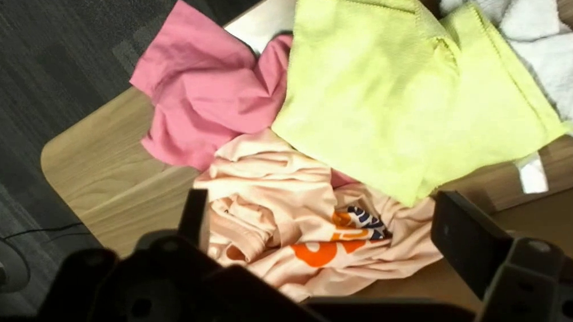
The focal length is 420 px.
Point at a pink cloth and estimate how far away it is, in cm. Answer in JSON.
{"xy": [213, 92], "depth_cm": 41.5}
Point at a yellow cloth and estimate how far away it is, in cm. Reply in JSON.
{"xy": [389, 92], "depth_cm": 38.3}
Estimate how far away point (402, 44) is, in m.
0.371
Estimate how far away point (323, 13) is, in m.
0.388
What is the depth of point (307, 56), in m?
0.391
